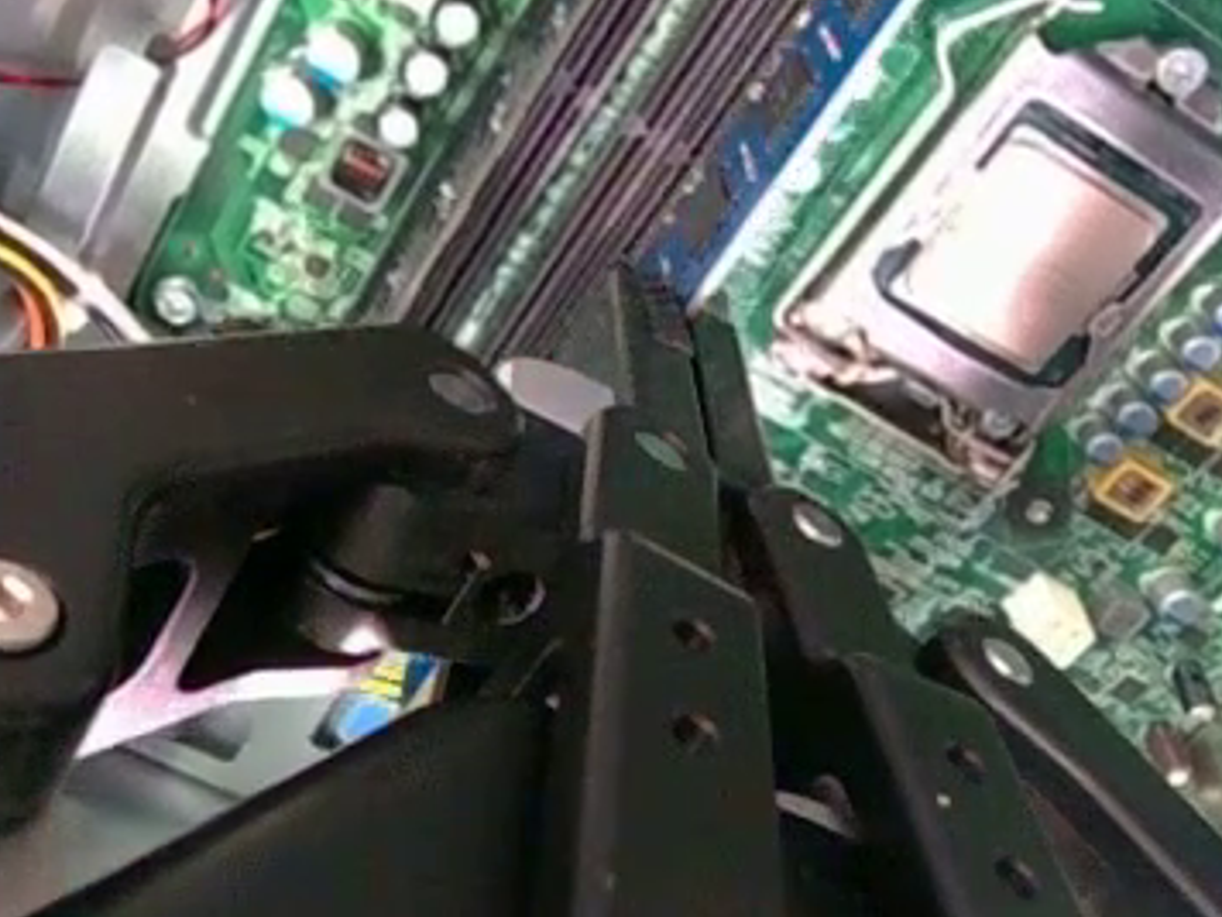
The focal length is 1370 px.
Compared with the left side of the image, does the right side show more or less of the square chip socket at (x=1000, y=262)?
more
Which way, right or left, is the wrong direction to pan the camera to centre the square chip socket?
left
